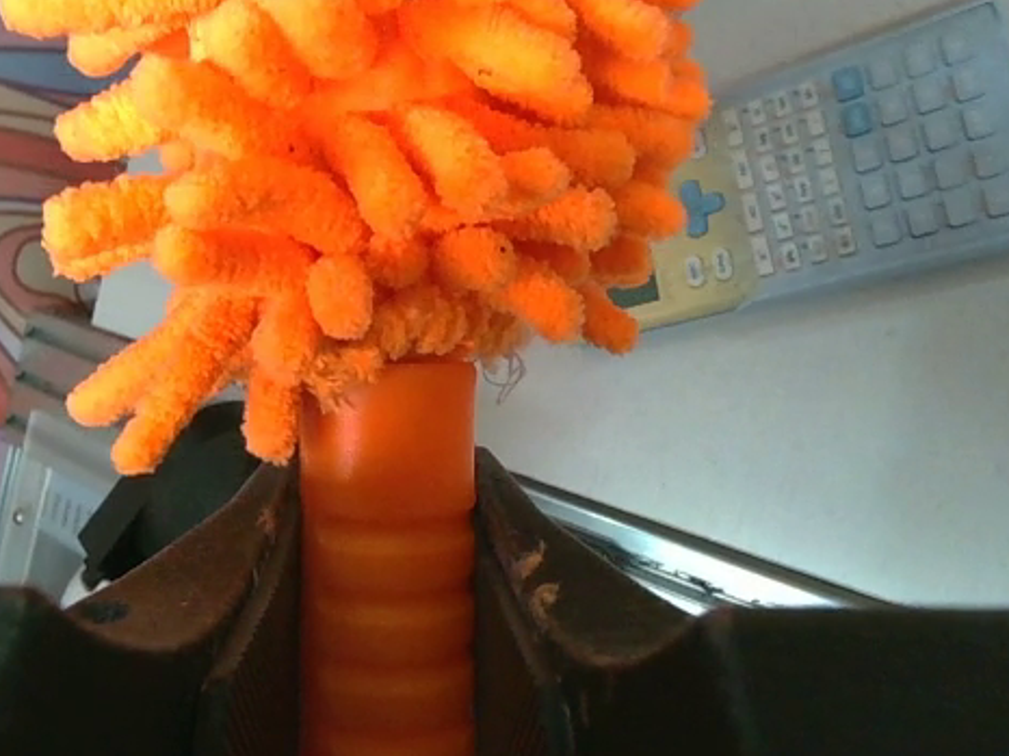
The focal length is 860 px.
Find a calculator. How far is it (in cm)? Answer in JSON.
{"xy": [878, 159], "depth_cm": 28.0}
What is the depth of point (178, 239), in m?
0.091
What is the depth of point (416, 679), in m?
0.109
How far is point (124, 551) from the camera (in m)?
0.277
